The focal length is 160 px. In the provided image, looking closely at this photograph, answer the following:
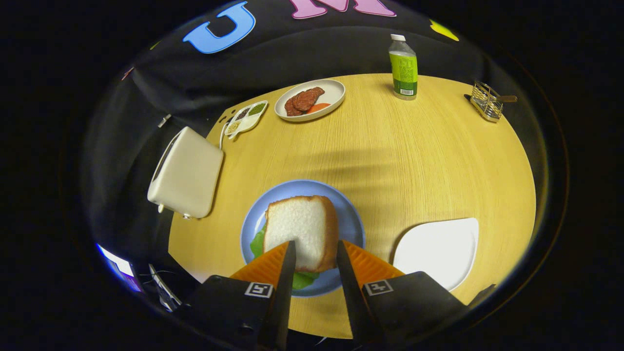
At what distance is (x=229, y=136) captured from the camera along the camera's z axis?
47.3 centimetres

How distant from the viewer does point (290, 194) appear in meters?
0.26

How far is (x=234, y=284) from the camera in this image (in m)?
0.06

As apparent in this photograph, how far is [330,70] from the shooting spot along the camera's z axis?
45.4 centimetres

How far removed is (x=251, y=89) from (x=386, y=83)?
0.56 meters

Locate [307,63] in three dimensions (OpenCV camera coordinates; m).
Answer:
(-0.030, -0.494, 0.426)

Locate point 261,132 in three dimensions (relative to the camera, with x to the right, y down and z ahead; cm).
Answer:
(-15.3, -15.8, 41.1)

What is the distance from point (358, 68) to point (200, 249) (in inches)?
32.79

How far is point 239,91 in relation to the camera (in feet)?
1.84

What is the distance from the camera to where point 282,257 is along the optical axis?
0.376ft

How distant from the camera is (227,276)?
246 mm

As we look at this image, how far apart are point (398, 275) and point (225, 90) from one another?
0.88 meters

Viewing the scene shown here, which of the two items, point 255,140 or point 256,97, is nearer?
point 255,140

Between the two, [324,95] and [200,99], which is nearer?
[324,95]

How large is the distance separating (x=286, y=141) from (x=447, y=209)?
1.174ft

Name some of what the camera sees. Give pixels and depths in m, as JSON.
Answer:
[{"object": "tabletop", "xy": [414, 161], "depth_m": 0.231}]

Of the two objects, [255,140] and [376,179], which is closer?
[376,179]

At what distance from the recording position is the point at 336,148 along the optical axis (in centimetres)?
30.0
